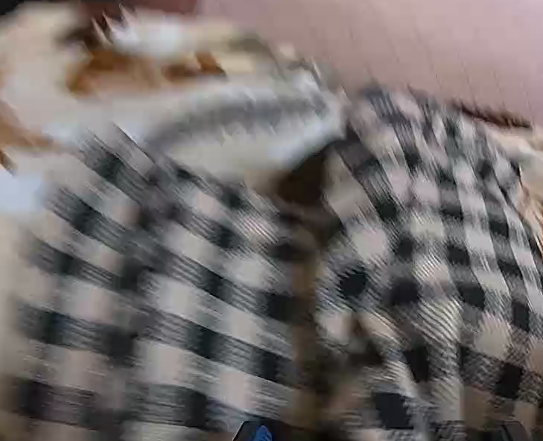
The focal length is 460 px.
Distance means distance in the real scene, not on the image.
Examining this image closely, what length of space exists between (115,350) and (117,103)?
257 mm

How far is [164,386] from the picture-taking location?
149 millimetres

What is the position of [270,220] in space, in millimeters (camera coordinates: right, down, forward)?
(-1, 0, 219)

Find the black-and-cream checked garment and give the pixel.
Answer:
(424, 287)

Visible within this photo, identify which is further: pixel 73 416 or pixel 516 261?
pixel 516 261

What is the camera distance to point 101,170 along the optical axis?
19.8cm

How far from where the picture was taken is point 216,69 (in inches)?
16.70

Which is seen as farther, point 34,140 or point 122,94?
point 122,94

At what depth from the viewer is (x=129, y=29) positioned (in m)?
0.389

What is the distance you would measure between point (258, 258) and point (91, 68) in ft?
0.922

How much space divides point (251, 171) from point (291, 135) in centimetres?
7.0

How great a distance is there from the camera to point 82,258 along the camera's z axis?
0.580 ft

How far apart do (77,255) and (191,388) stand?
7.3cm

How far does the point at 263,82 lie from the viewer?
17.37 inches

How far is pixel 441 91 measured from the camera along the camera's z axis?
1.644 feet

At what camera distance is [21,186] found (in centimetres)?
26.3

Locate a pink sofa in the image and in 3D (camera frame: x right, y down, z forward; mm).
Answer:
(424, 7), at (156, -250, 465)

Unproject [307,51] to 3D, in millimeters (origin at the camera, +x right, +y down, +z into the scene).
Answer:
(30, -185, 479)

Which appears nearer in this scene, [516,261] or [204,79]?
[516,261]
